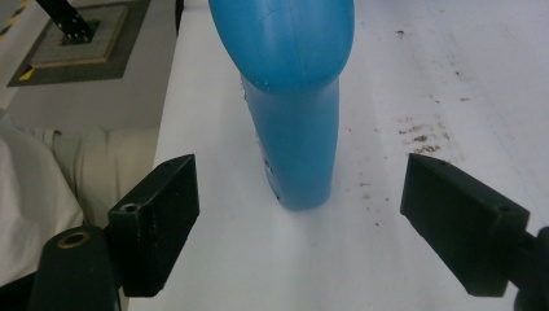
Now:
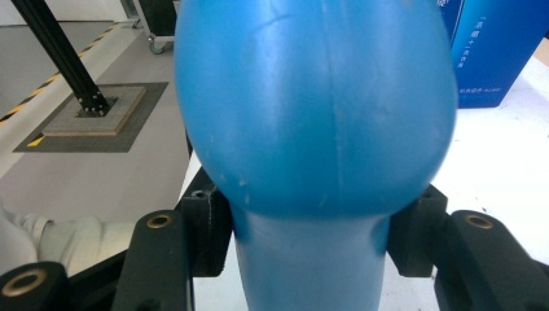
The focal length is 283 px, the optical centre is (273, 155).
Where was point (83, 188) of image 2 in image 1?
[85, 117]
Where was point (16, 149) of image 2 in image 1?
[9, 84]
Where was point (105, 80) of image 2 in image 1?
[82, 2]
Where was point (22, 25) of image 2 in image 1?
out of view
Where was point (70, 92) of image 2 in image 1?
[48, 18]
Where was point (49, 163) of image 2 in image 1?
[47, 96]
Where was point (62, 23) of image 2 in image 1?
out of view
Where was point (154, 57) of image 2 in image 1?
out of view
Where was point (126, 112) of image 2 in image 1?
[111, 35]
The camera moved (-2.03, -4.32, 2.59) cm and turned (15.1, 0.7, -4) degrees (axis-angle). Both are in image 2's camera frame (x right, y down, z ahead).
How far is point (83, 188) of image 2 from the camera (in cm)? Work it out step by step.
In image 1: (85, 117)
Lens distortion: small
Without the rotation = (85, 117) rotated by (-15.1, -0.7, 4) degrees = (82, 179)
Shift in y = 179 - 188 = -9 px, too small to triangulate
Depth by eye ~ 117.6 cm
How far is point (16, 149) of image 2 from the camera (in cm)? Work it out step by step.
In image 1: (9, 84)
Lens distortion: small
Without the rotation = (9, 84) rotated by (-15.1, -0.7, 4) degrees = (16, 142)
Shift in y = 142 - 149 = -7 px, too small to triangulate
Depth by eye ~ 138.8 cm
